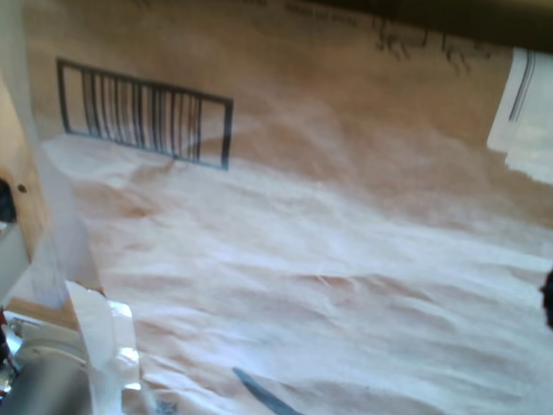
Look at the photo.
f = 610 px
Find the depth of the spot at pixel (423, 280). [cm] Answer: 32.1 cm
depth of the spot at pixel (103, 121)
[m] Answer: 0.264 m
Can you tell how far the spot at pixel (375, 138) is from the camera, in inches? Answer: 9.5 in
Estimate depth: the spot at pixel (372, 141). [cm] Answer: 24.2 cm
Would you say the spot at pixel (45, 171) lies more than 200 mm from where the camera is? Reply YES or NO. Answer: YES
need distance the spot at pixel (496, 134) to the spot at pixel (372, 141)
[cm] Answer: 4.5 cm
